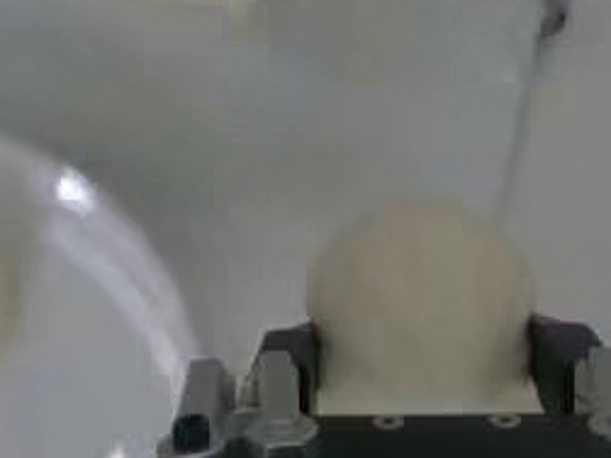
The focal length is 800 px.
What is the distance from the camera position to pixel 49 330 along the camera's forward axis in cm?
42.6

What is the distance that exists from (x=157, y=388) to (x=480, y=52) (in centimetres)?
29.7

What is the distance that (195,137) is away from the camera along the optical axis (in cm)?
45.9

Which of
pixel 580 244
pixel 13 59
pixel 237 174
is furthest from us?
pixel 580 244

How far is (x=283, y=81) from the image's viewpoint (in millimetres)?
478

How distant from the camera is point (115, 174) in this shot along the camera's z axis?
17.42 inches

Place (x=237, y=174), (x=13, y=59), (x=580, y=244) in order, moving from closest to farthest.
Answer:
(x=13, y=59) < (x=237, y=174) < (x=580, y=244)

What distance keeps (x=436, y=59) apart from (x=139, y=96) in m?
0.196

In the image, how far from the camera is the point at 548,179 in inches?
21.05

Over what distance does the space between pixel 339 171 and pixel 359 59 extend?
72 millimetres

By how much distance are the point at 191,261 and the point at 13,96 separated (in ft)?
0.418

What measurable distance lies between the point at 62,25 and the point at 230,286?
168mm

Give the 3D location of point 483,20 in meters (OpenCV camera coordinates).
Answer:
(0.122, -0.143, 0.533)

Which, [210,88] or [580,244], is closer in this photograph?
[210,88]

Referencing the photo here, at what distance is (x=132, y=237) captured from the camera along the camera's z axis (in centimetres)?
42.2

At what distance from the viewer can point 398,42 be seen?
1.666ft

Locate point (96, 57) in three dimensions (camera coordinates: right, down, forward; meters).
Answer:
(-0.111, -0.092, 0.435)

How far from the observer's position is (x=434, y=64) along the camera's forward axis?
0.519m

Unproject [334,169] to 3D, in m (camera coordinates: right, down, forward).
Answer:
(0.019, -0.037, 0.494)

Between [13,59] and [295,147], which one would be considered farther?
[295,147]

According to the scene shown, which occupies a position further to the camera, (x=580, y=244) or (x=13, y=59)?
(x=580, y=244)

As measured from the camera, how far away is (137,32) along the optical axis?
17.45 inches
